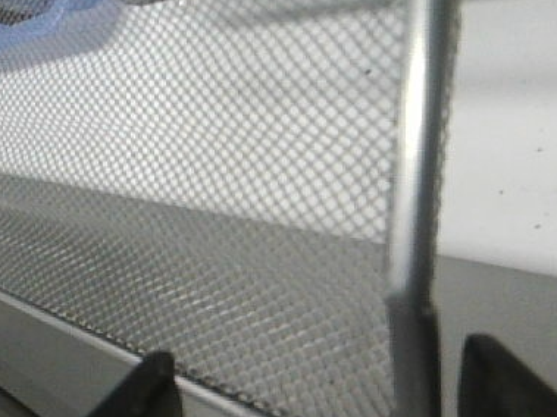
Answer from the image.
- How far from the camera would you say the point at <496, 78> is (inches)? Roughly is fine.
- Approximately 9 inches
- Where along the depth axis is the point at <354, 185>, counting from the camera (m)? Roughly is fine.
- Approximately 0.27 metres
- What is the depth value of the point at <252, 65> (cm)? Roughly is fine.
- Approximately 32 centimetres
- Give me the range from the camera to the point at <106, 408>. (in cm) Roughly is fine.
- Approximately 10 centimetres
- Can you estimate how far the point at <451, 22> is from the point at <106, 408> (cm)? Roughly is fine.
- Approximately 7 centimetres
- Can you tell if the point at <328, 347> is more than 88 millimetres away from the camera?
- Yes
